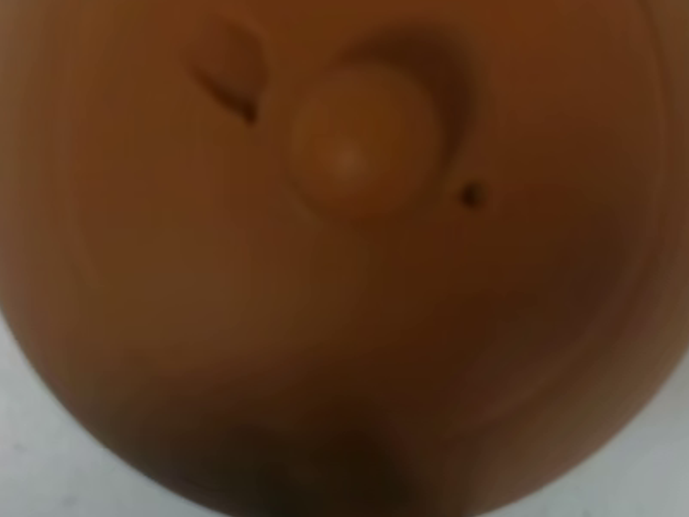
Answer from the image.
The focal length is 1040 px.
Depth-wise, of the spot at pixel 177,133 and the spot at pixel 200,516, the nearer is the spot at pixel 177,133.
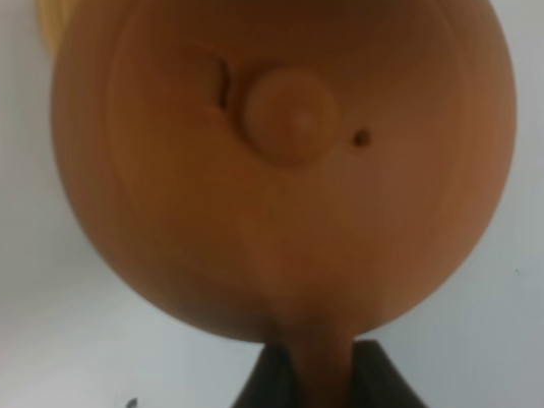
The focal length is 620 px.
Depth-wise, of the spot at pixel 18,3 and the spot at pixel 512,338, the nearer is the spot at pixel 18,3.
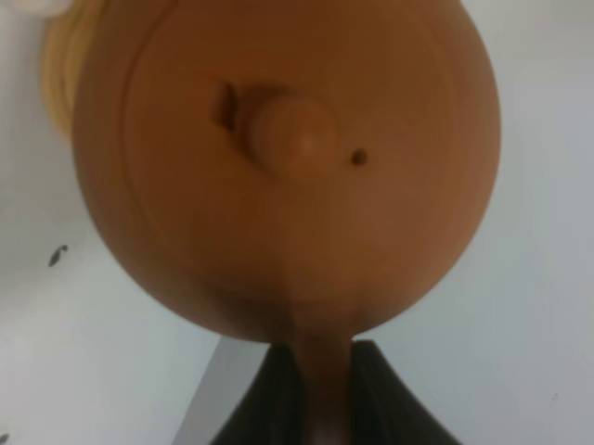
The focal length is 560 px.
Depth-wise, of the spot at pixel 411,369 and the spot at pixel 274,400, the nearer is the spot at pixel 274,400.
